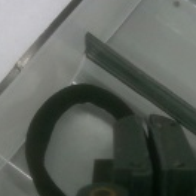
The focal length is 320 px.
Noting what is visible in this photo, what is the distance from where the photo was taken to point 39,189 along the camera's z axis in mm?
112

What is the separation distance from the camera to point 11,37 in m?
0.14

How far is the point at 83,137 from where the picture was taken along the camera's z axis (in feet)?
0.40

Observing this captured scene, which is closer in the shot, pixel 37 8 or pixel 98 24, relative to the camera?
pixel 98 24

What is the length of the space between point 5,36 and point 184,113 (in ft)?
0.26

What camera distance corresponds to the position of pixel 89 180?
11.9 cm

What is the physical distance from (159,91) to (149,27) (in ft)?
0.09

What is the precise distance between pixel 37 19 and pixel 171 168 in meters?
0.09

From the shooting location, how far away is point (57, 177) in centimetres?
11.7

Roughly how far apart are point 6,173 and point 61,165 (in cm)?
2.0

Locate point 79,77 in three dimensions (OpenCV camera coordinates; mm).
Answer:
(-7, -8, 126)

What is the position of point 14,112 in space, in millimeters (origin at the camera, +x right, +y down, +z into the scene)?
(-25, 4, 99)

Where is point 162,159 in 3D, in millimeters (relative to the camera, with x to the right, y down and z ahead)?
(16, 15, 77)

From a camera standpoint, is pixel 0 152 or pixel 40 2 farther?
pixel 40 2

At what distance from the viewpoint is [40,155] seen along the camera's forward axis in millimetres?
116

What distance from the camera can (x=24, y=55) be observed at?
8.3 centimetres

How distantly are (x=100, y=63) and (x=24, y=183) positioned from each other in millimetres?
53

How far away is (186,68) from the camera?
129mm

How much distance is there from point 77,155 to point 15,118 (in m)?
0.03

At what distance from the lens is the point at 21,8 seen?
0.14 meters
